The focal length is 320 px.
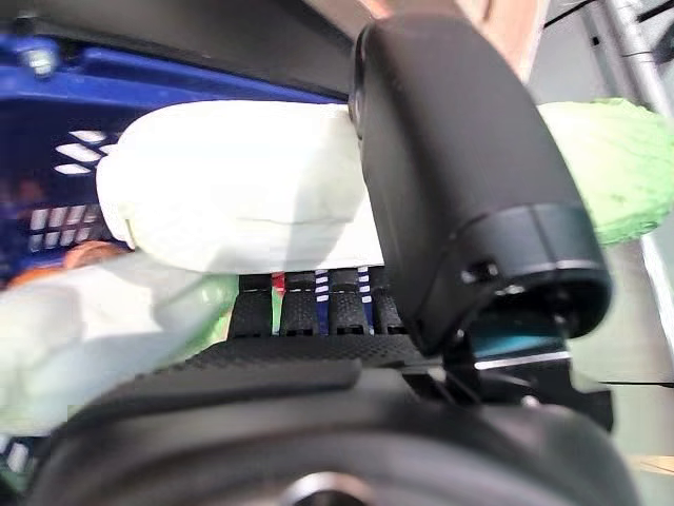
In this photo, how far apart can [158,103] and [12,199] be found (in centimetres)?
13.9

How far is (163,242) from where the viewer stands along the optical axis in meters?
0.117

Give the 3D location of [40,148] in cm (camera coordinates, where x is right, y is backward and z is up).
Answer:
(-19.8, -21.1, 6.7)

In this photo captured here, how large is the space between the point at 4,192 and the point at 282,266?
250mm

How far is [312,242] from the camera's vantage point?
0.121 meters

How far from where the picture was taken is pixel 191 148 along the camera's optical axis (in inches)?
4.40

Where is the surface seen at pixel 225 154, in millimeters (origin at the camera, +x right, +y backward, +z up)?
(-38, -112, 33)

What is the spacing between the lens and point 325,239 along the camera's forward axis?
12.1cm

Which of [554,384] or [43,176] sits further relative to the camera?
[43,176]

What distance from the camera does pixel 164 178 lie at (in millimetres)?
110

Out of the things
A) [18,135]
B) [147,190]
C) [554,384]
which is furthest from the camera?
[18,135]

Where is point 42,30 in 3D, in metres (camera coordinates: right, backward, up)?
(-0.161, -0.170, 0.120)

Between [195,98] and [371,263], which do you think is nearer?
[371,263]

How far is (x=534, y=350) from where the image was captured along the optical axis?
0.054 metres

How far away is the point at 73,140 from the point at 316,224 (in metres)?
0.214

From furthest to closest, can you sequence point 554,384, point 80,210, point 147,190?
point 80,210
point 147,190
point 554,384

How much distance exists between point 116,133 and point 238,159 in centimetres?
18.2

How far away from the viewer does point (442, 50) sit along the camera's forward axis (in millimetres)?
66

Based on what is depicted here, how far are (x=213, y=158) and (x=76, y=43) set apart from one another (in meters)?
0.159

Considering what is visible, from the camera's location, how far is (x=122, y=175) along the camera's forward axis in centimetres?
11.1

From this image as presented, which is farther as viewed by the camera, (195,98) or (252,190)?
(195,98)

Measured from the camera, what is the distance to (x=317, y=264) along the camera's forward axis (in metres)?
0.125

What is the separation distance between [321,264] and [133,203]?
2.77 inches
